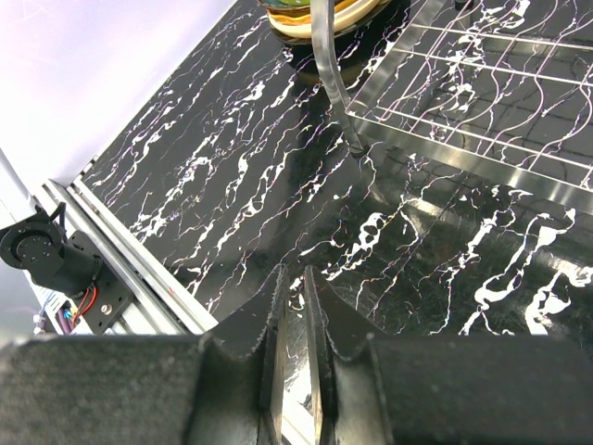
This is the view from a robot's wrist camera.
1. The surface at (x=502, y=153) to the surface at (x=14, y=278), how far? Answer in a sentence.
The distance of the surface at (x=502, y=153) from the surface at (x=14, y=278) is about 0.754 metres.
2. The surface at (x=294, y=179) to the surface at (x=353, y=180), how far? Answer in a sentence.
The distance of the surface at (x=294, y=179) from the surface at (x=353, y=180) is about 0.079 metres.
3. The surface at (x=409, y=120) to the surface at (x=119, y=273), how far? Answer in a sentence.
The distance of the surface at (x=409, y=120) from the surface at (x=119, y=273) is about 0.440 metres.
4. How much distance separates the camera from the surface at (x=353, y=180)? Answer in a sentence.
In this image, the depth of the surface at (x=353, y=180) is roughly 0.427 metres.
5. How much distance separates the camera from the surface at (x=14, y=278)? Answer in a sentence.
The surface at (x=14, y=278) lies at roughly 0.611 metres from the camera.
6. What depth does the camera see the surface at (x=409, y=120) at? Answer in a sentence.
The z-distance from the camera to the surface at (x=409, y=120) is 0.432 metres.
7. Camera-to-surface at (x=502, y=153) range? Answer in a sentence.
From where the picture was taken, the surface at (x=502, y=153) is about 0.367 metres away.
8. camera to the surface at (x=521, y=323) distance pls
Tell me briefly.
The surface at (x=521, y=323) is at a depth of 0.298 metres.
